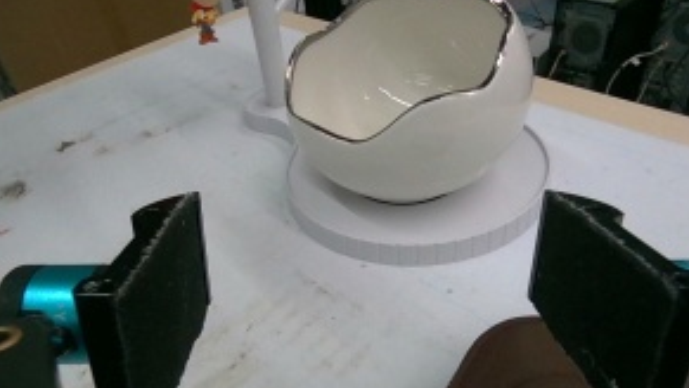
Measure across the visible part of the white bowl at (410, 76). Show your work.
Real size ≈ 12.8 cm
Edge pixels: (290, 113), (531, 73)
Size in the image = sqrt((531 - 290)^2 + (113 - 73)^2) = 244 px
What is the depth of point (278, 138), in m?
0.401
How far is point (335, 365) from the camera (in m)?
0.238
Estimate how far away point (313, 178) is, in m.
0.330
